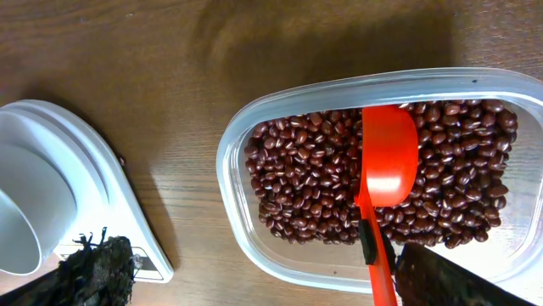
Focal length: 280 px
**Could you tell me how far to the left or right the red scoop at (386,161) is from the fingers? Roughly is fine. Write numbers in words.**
right six centimetres

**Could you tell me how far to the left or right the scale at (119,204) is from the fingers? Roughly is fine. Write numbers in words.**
left fourteen centimetres

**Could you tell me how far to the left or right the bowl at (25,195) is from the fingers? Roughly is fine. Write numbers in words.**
left eighteen centimetres

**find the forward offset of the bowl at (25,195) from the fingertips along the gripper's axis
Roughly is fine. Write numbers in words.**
ten centimetres

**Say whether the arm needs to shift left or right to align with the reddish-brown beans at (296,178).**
right

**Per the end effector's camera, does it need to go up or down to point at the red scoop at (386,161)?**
up

